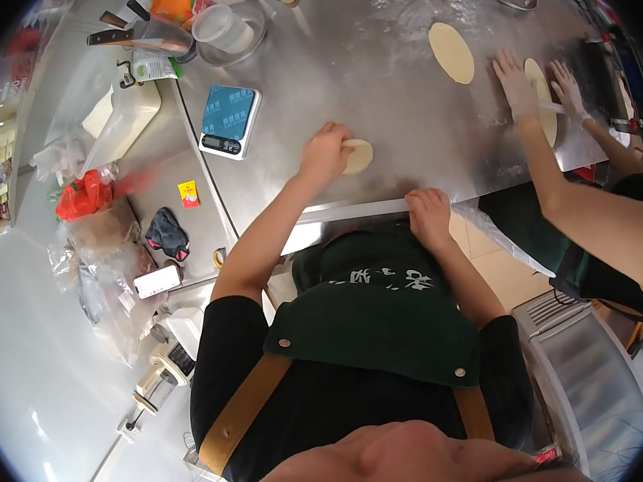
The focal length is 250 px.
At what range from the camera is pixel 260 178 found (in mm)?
558

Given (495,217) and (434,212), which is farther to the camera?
(495,217)

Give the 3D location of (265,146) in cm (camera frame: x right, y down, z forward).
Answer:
(-12.8, -21.8, 52.8)

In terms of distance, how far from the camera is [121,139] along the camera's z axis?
486 mm

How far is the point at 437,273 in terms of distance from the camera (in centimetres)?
37.6

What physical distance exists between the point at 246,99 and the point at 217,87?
0.294ft

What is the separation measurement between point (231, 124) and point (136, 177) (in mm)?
445

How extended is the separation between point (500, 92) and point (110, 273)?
118.9 centimetres

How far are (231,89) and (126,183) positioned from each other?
1.771 feet

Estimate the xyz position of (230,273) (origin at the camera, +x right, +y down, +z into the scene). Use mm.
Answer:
(-135, 48, 349)

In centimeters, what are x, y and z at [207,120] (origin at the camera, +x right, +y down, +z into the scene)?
(-27.2, -29.1, 49.5)

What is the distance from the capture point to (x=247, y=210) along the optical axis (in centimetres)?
59.7

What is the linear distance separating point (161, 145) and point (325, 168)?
0.547 metres

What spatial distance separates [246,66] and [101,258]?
697 millimetres

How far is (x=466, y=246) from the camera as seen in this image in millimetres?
1260

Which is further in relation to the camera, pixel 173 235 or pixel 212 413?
pixel 173 235

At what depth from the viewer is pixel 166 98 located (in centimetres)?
50.2

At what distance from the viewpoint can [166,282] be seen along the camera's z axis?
67.3cm

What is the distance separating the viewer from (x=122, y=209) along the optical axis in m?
0.616

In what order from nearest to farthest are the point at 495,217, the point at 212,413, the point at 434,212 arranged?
the point at 212,413 < the point at 434,212 < the point at 495,217

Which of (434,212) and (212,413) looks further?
(434,212)

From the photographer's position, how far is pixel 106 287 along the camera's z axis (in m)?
0.557

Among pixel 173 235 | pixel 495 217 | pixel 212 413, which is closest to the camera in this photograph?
pixel 212 413
